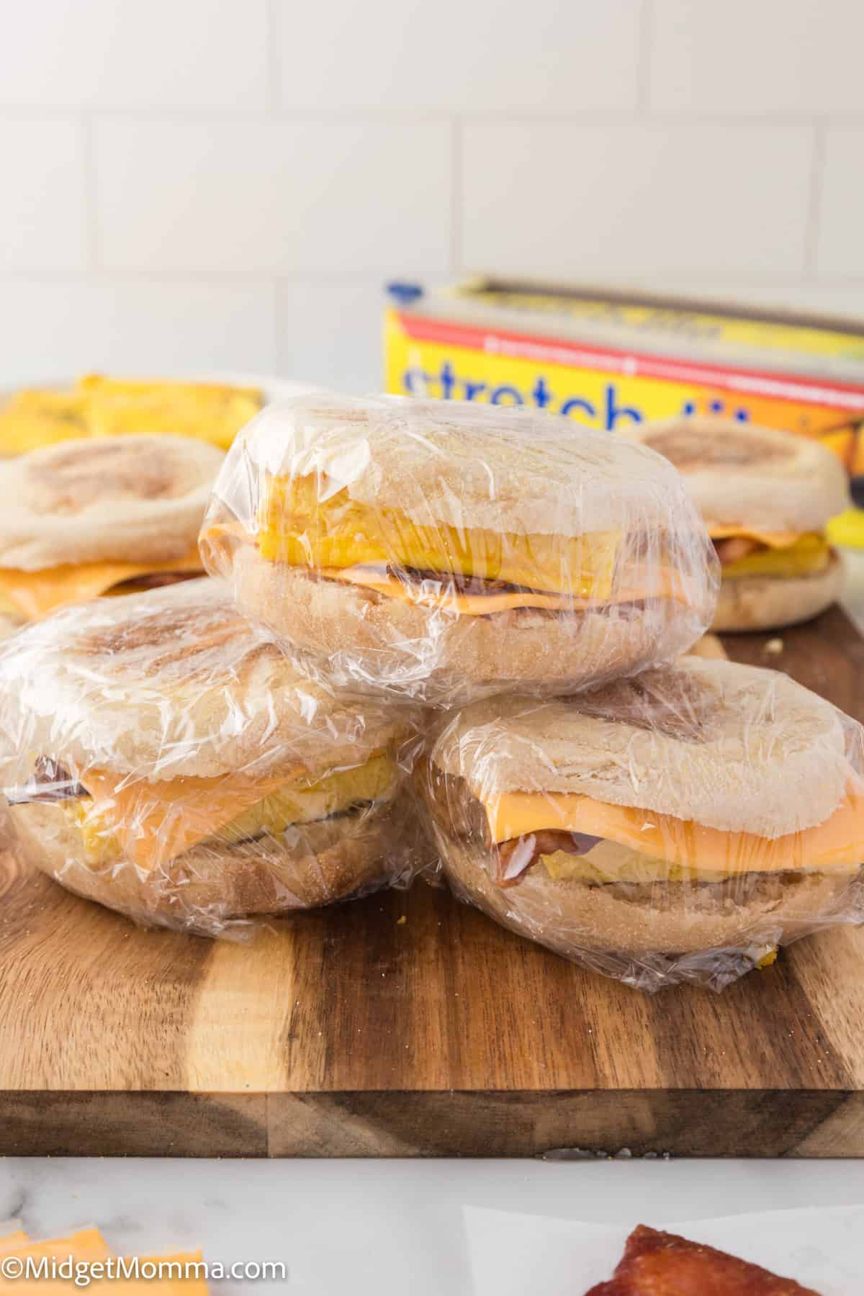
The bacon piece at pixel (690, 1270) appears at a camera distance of 0.361 m.
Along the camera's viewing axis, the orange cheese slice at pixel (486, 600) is 0.408 m out.
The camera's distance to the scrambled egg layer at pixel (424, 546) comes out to 0.409 m.
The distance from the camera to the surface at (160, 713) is 0.420 m.
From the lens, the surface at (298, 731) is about 0.427 m away.
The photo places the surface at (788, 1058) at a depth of 0.402 m.
